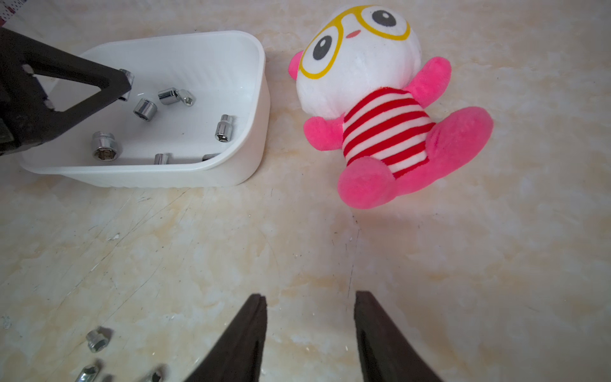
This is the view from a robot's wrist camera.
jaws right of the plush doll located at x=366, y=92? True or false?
False

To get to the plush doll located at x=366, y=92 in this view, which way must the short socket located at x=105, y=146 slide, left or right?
Right

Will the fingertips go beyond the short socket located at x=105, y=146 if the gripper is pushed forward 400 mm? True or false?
True

